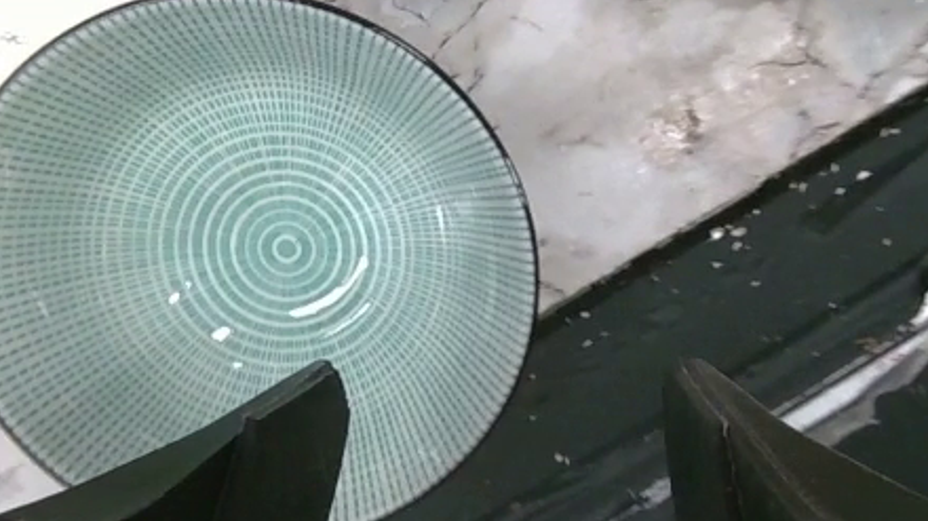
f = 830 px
The separation between the fingertips and the patterned bowl at (x=224, y=188) measures 91 mm.
